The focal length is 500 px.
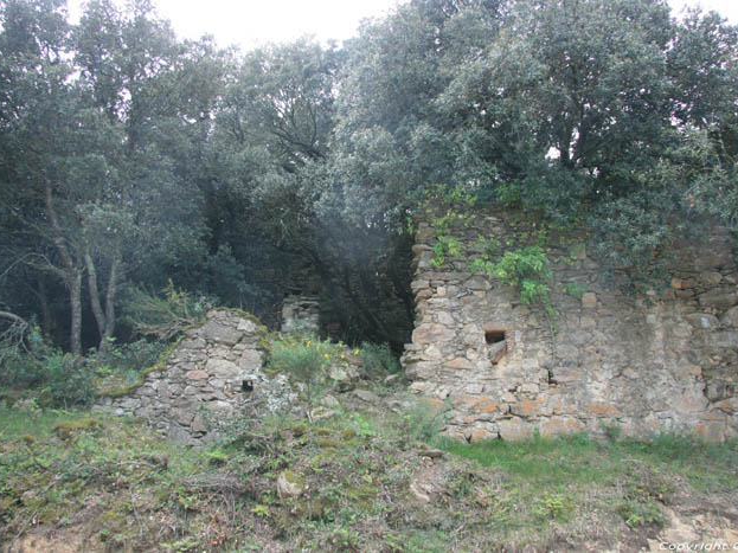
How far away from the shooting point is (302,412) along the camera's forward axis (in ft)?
20.4

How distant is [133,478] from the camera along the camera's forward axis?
436cm

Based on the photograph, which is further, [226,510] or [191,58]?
[191,58]

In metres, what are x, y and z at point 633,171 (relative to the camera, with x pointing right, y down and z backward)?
(3.56, -1.42, -6.63)

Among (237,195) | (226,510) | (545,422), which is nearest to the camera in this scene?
(226,510)

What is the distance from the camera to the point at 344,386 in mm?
6929

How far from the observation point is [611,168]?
6886 mm

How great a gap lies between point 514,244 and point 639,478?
3279 mm

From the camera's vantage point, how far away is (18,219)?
30.8 feet

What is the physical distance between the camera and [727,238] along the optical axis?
6.81 meters

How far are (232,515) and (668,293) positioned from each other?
6.14 m

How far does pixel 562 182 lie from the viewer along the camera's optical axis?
6.76 meters

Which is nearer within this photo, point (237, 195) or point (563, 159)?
point (563, 159)

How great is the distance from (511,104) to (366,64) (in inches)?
103

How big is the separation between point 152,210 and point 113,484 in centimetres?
680

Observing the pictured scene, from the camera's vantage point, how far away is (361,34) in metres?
8.59

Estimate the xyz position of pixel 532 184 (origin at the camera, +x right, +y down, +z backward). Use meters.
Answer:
(2.23, -1.26, -6.76)

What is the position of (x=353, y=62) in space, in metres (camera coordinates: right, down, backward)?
(-0.27, -3.78, -8.84)

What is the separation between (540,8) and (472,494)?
6.26m

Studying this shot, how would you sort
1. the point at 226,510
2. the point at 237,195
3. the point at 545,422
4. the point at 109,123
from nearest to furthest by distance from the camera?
the point at 226,510 < the point at 545,422 < the point at 109,123 < the point at 237,195

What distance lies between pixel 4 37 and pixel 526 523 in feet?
36.3

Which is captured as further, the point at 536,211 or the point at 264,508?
the point at 536,211

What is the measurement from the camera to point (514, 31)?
6887 mm
